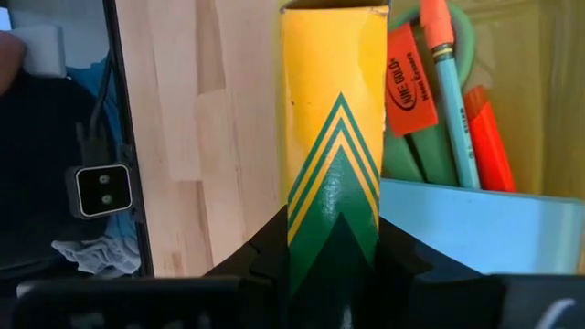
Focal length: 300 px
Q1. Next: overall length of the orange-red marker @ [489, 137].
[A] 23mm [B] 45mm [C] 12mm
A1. [B]

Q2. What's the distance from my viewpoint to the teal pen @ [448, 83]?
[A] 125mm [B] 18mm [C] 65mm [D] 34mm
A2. [A]

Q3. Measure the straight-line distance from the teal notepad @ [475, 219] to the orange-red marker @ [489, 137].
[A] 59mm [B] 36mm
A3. [B]

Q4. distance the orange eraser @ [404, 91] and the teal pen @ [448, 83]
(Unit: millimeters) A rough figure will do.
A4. 18mm

